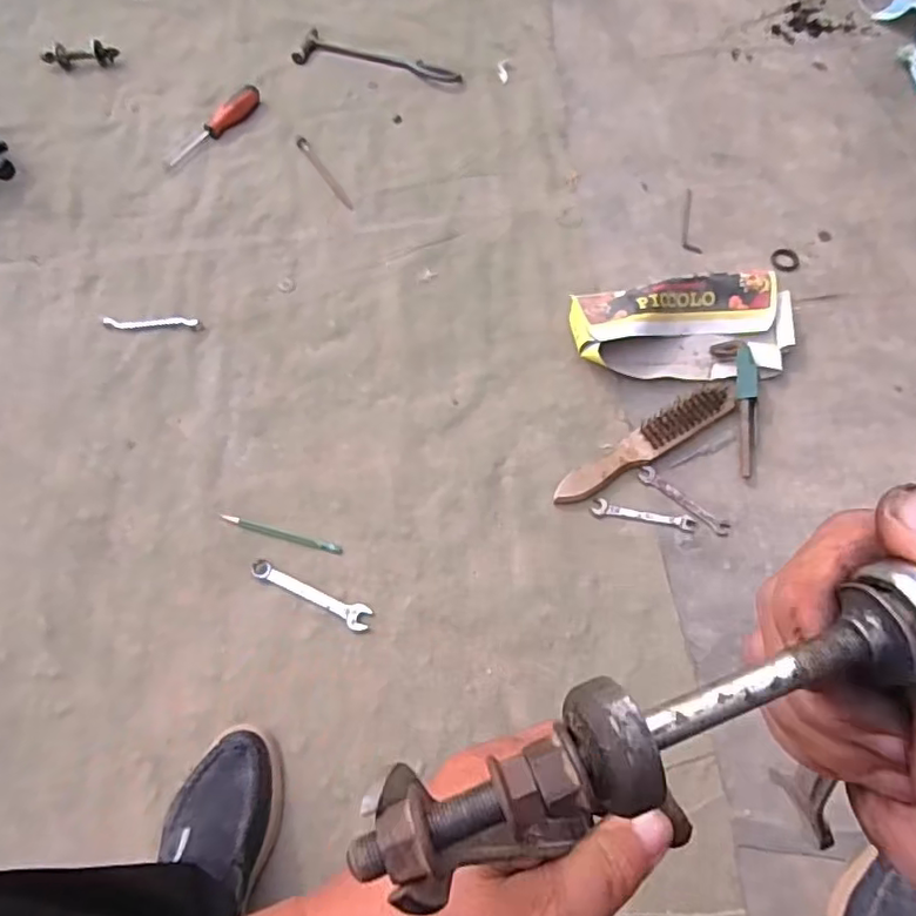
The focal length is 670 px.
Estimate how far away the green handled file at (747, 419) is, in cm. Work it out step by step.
Edges: (747, 344), (746, 480)
Physical span across the line of sight ≈ 16.9 cm
Apparent span = √((747 - 746)² + (480 - 344)²) = 136 px
Distance from the camera = focal length × physical span / apparent span = 670 × 16.9 / 136 = 83.3 cm
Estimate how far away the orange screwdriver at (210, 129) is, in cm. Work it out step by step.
Edges: (168, 166), (259, 91)
Physical span across the line of sight ≈ 18.7 cm
Apparent span = √((259 - 168)² + (166 - 91)²) = 118 px
Distance from the camera = focal length × physical span / apparent span = 670 × 18.7 / 118 = 106.2 cm
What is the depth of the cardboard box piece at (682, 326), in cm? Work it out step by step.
Edges: (571, 337), (793, 322)
Physical span across the line of sight ≈ 29.0 cm
Apparent span = √((793 - 571)² + (337 - 322)²) = 223 px
Distance from the camera = focal length × physical span / apparent span = 670 × 29.0 / 223 = 87.1 cm
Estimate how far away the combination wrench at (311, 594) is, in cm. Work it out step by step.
Edges: (251, 570), (367, 622)
Physical span across the line of sight ≈ 14.9 cm
Apparent span = √((367 - 251)² + (622 - 570)²) = 127 px
Distance from the camera = focal length × physical span / apparent span = 670 × 14.9 / 127 = 78.6 cm
